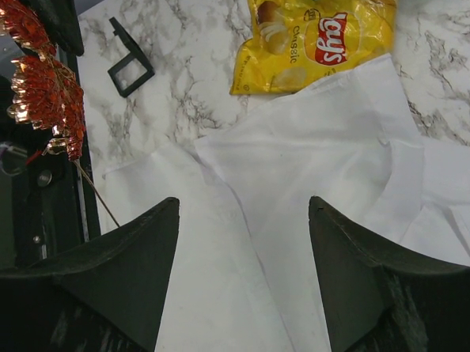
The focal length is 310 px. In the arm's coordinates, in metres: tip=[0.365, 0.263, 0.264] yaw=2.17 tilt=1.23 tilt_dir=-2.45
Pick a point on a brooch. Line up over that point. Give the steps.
Brooch: pixel (47, 87)
Spot straight below the gripper: (303, 247)
Offset right in the image ≈ -0.025 m
Offset up in the image ≈ 0.013 m
Image right, in the arm's axes = (cos(yaw), sin(yaw)) = (cos(2.17), sin(2.17)) = (-0.564, 0.826)
Image up, in the arm's axes = (-sin(yaw), cos(yaw)) = (-0.826, -0.564)
Move = offset right × image right + offset up × image up = -0.025 × (-0.564, 0.826) + 0.013 × (-0.826, -0.564) = (0.003, -0.028) m
Target = tip + move = (0.365, 0.263) + (0.003, -0.028) = (0.368, 0.235) m
Length of the move = √(0.003² + (-0.028)²) = 0.028 m
Lined up to begin with (within 0.02 m)? 0.028 ≥ 0.02, so no
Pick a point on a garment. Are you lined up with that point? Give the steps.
Garment: pixel (316, 171)
Spot straight below the gripper: (303, 247)
Offset right in the image ≈ 0.023 m
Offset up in the image ≈ 0.092 m
Image right, in the arm's axes = (cos(yaw), sin(yaw)) = (cos(2.17), sin(2.17)) = (-0.564, 0.826)
Image up, in the arm's axes = (-sin(yaw), cos(yaw)) = (-0.826, -0.564)
Move = offset right × image right + offset up × image up = 0.023 × (-0.564, 0.826) + 0.092 × (-0.826, -0.564) = (-0.089, -0.033) m
Target = tip + move = (0.365, 0.263) + (-0.089, -0.033) = (0.276, 0.230) m
Length of the move = √((-0.089)² + (-0.033)²) = 0.095 m
Lined up (within 0.02 m)? 0.095 ≥ 0.02, so no
